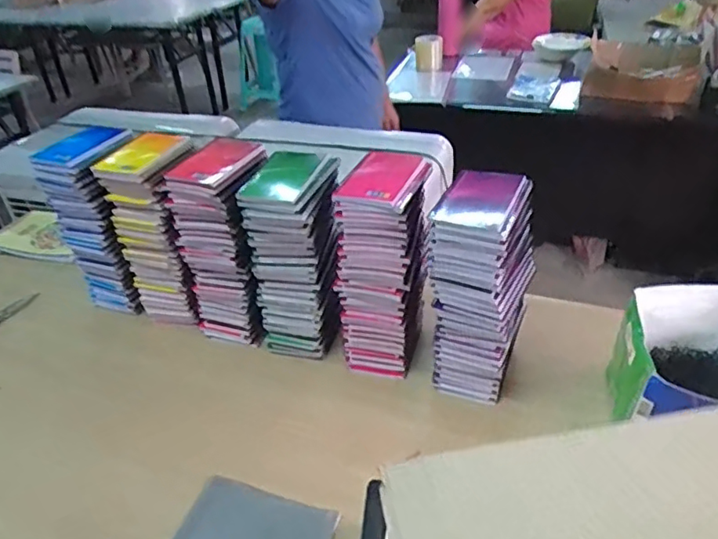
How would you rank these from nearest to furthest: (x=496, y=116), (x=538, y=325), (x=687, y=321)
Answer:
(x=687, y=321), (x=538, y=325), (x=496, y=116)

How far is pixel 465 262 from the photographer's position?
72.6 centimetres

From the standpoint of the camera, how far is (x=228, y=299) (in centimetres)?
95.0

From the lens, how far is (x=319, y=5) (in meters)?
1.78

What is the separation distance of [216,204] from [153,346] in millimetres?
318

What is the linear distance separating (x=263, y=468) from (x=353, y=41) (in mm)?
1525

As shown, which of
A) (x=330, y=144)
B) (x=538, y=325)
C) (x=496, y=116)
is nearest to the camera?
(x=538, y=325)

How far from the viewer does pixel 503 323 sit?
768mm

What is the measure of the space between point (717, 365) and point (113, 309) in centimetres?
100.0

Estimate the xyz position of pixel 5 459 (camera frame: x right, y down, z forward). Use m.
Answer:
(-0.527, 0.283, 0.874)

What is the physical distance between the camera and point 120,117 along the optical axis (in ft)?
5.20

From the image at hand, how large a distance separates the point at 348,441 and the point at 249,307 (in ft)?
0.87

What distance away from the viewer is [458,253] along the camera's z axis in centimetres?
72.1

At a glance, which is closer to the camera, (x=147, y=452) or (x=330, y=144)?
(x=147, y=452)

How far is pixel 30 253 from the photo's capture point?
127.7 cm

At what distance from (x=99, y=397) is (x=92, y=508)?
0.20 meters

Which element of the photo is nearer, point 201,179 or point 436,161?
point 201,179

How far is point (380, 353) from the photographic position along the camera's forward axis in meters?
0.90

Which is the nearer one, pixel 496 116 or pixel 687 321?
pixel 687 321

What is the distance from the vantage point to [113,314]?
3.503 feet

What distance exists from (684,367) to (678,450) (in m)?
0.54

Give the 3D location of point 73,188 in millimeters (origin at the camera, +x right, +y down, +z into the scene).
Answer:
(-442, -126, 907)

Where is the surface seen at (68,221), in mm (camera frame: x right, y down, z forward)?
(-478, -79, 965)
